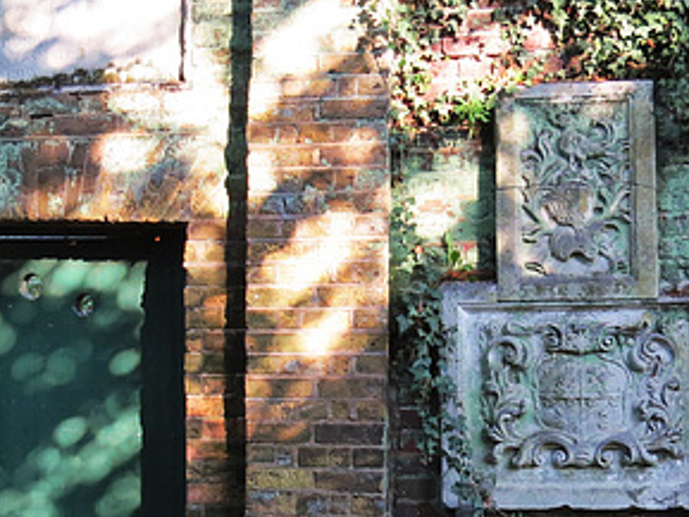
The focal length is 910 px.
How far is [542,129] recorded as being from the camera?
3.71 metres

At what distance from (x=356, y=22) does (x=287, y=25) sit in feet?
0.90

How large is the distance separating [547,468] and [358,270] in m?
1.10

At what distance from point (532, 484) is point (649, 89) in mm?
1639

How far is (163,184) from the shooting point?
12.4 ft

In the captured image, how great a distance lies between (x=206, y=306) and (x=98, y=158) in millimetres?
777

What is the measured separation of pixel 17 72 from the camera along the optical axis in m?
3.95

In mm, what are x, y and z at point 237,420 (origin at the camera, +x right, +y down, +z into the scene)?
(-443, 668, 3691)

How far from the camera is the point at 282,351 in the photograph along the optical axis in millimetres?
3546

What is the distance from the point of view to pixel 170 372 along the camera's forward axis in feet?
13.0

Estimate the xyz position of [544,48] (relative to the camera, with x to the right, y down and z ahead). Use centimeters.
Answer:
(83, -87, 381)

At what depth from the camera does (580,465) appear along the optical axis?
3.60 m

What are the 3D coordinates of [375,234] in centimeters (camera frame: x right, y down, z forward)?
(12, -9, 354)

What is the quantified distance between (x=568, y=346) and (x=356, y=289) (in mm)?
879

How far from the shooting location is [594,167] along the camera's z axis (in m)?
3.67

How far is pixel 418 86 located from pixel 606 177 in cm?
85

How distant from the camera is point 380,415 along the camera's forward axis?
3.49 m

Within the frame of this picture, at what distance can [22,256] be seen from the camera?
4096mm
